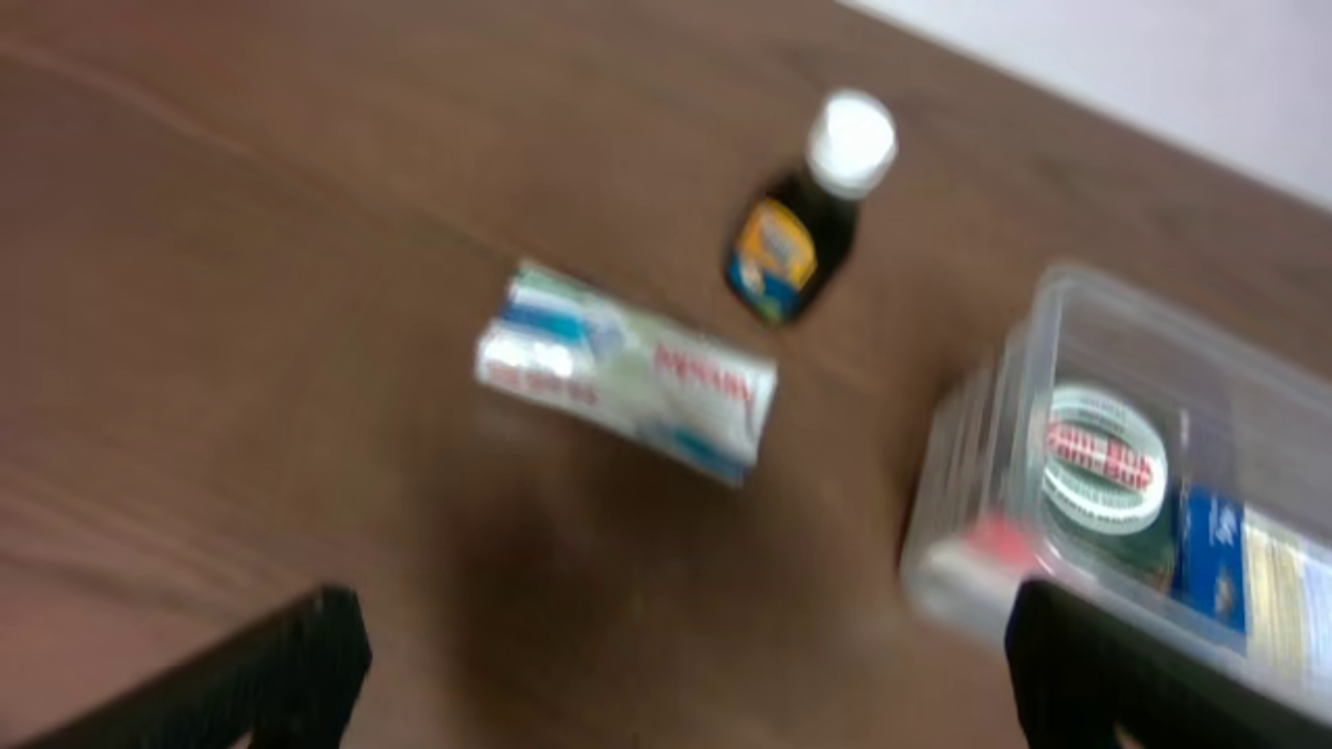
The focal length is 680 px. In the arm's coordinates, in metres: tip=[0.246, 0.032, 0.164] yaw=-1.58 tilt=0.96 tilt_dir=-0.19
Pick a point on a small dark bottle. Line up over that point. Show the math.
Small dark bottle: at (787, 250)
Spot straight below the gripper: (548, 682)
Offset right in the picture ~ 0.087 m
Offset up in the picture ~ 0.178 m
Picture right, in the arm's axes = (cos(yaw), sin(yaw)) = (cos(-1.58), sin(-1.58)) = (-0.009, -1.000)
Picture up, in the arm's axes = (-sin(yaw), cos(yaw)) = (1.000, -0.009)
Move = offset right * picture right + offset up * picture up = 0.087 * (-0.009, -1.000) + 0.178 * (1.000, -0.009) = (0.177, -0.089) m
New position = tip + move = (0.246, 0.032) + (0.177, -0.089) = (0.423, -0.057) m
Length of the move = sqrt(0.177**2 + (-0.089)**2) = 0.198 m
Lined up to begin with (within 0.02 m)? 0.198 >= 0.02, so no
